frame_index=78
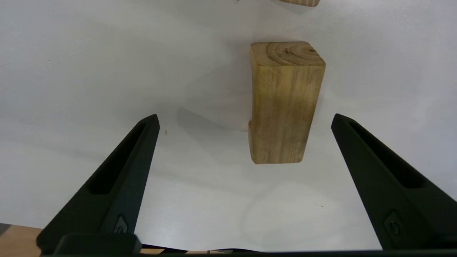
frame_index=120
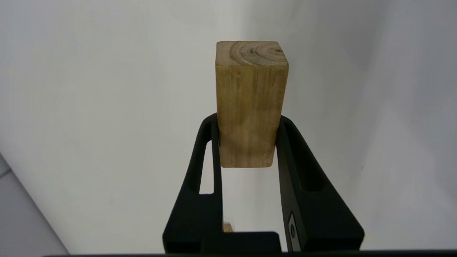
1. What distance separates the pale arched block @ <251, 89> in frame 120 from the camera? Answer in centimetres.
9.9
